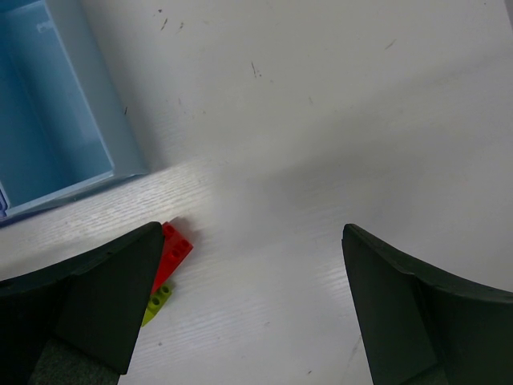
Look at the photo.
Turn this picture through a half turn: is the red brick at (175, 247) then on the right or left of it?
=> Right.
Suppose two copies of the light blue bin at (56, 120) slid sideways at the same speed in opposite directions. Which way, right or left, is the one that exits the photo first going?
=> Left.
